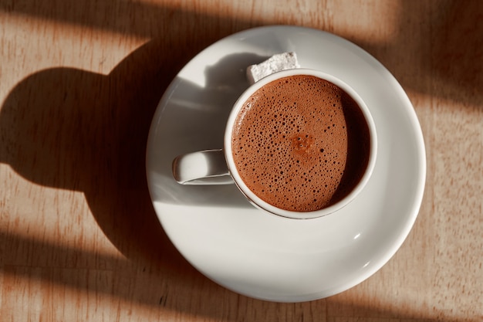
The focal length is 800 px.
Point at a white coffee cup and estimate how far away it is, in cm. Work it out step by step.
Position in the image: (227, 165)
Edge pixels: (173, 173), (375, 131)
Size in the image = √((375 - 173)² + (173 - 131)²) = 206 px
Real size ≈ 9.1 cm
Distance from the camera = focal length · real size / size in the image = 800 · 9.1 / 206 = 35.3 cm
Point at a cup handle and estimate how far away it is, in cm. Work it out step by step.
Position in the image: (202, 168)
Edge pixels: (173, 167), (227, 168)
Size in the image = √((227 - 173)² + (168 - 167)²) = 54 px
Real size ≈ 2.4 cm
Distance from the camera = focal length · real size / size in the image = 800 · 2.4 / 54 = 35.6 cm
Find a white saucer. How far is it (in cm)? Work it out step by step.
Position in the image: (269, 237)
Edge pixels: (163, 96), (396, 249)
Size in the image = √((396 - 163)² + (249 - 96)²) = 279 px
Real size ≈ 13.3 cm
Distance from the camera = focal length · real size / size in the image = 800 · 13.3 / 279 = 38.1 cm
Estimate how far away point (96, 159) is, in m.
0.41
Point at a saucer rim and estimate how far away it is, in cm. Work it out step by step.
Position in the image: (417, 185)
Edge pixels: (172, 83), (413, 225)
Size in the image = √((413 - 172)² + (225 - 83)²) = 280 px
Real size ≈ 13.2 cm
Distance from the camera = focal length · real size / size in the image = 800 · 13.2 / 280 = 37.7 cm
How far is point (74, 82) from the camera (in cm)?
41.0
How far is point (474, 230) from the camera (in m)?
0.41
